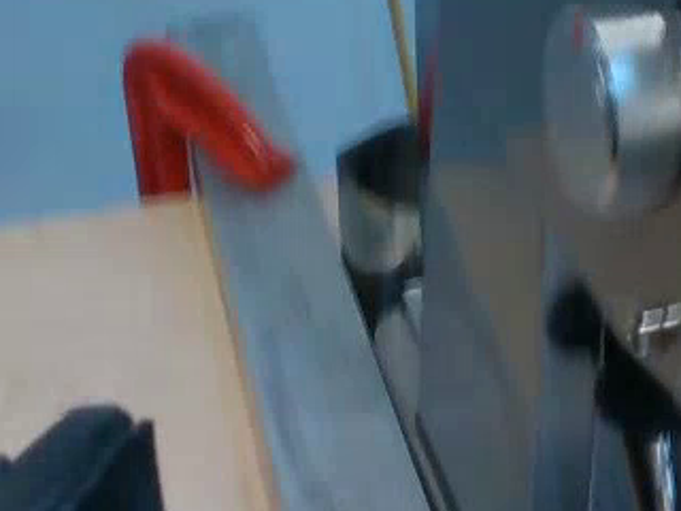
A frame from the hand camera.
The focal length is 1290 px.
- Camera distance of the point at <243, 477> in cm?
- 53.7 cm
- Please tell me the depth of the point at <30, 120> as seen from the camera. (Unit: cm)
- 111.1 cm
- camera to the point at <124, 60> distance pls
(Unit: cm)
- 64.7 cm
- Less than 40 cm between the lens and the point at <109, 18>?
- no
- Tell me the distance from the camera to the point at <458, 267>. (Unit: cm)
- 40.2 cm
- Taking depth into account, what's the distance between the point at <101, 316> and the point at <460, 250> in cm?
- 26.5 cm
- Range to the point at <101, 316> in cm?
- 61.4 cm
